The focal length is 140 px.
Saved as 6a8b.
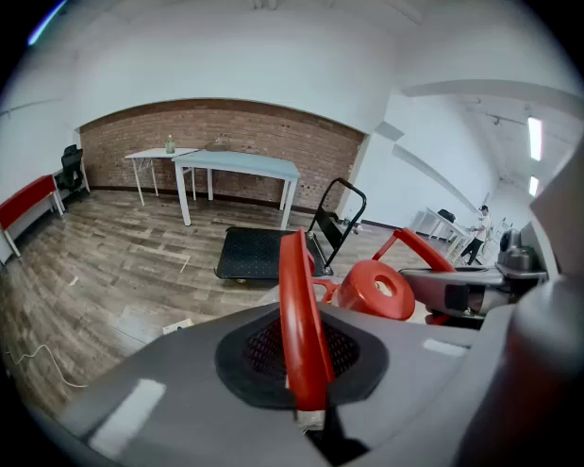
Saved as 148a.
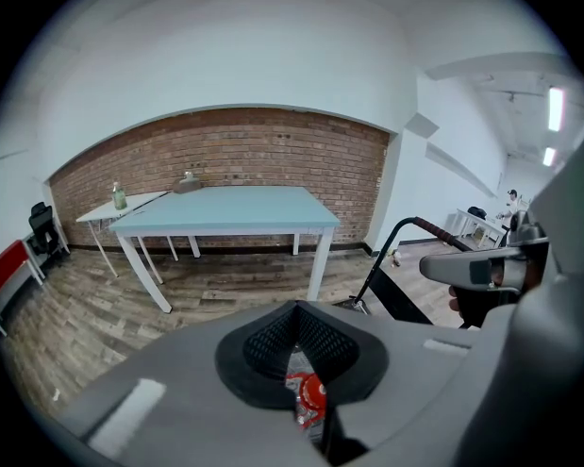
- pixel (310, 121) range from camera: 102cm
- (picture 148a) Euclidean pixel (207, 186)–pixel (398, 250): 248cm
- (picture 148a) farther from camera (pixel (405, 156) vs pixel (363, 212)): pixel (363, 212)
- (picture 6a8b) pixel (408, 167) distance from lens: 190cm
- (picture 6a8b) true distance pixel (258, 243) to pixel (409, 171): 275cm
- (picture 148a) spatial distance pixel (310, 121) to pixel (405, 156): 98cm
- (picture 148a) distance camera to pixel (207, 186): 115cm
